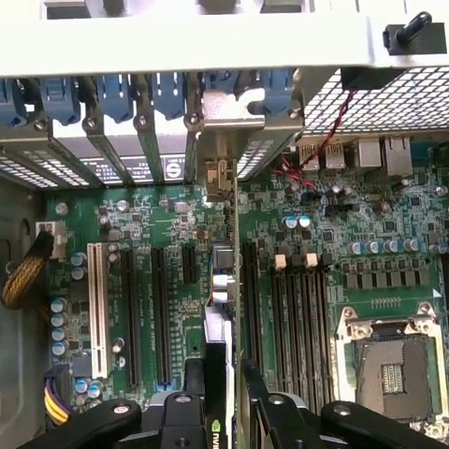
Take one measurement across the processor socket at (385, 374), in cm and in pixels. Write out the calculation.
Real span ~ 7.9 cm
Opposite edges: (335, 379), (445, 369)
Span in the image = sqrt((445 - 335)**2 + (379 - 369)**2) = 110 px
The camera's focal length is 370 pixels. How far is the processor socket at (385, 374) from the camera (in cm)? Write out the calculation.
Depth = focal length * real span / span in the image = 370 * 7.9 / 110 = 26.6 cm
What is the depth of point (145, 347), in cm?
25.0
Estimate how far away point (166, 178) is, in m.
0.24
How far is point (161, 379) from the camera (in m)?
0.25
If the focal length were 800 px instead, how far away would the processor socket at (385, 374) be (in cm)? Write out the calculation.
Depth = focal length * real span / span in the image = 800 * 7.9 / 110 = 57.5 cm
